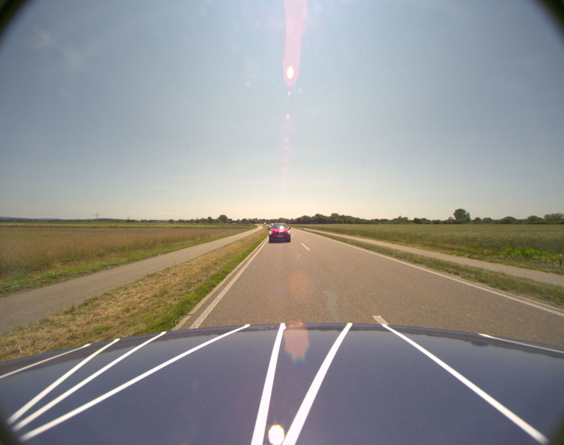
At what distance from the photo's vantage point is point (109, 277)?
305 inches

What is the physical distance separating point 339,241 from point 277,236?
5.23 m

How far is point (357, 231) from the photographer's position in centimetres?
3120

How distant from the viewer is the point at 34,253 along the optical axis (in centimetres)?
819

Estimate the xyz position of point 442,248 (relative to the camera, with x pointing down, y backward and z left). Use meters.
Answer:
(1.76, -14.91, -11.98)

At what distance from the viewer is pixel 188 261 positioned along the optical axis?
10914 mm

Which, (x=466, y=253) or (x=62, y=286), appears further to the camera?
(x=466, y=253)

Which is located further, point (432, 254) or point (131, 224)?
point (131, 224)

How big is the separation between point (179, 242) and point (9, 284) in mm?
11443

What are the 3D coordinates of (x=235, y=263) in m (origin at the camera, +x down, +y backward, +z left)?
(1.60, -8.20, 1.96)

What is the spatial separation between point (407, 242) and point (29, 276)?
24.8m

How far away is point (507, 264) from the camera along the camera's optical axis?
9.49 meters

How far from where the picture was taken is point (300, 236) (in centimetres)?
2260

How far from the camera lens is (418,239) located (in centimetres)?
1837

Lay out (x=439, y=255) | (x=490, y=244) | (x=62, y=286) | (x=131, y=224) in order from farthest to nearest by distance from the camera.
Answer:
1. (x=131, y=224)
2. (x=490, y=244)
3. (x=439, y=255)
4. (x=62, y=286)

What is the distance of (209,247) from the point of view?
1664 centimetres

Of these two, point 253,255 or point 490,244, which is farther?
point 490,244

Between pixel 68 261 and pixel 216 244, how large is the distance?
10290 mm

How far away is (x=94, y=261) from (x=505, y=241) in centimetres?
2540

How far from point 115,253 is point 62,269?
12.7ft

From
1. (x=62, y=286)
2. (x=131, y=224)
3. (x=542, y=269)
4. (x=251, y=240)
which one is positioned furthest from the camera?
(x=131, y=224)

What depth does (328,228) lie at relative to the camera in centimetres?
4732

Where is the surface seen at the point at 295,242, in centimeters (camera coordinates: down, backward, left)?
(148, -1671, -108)
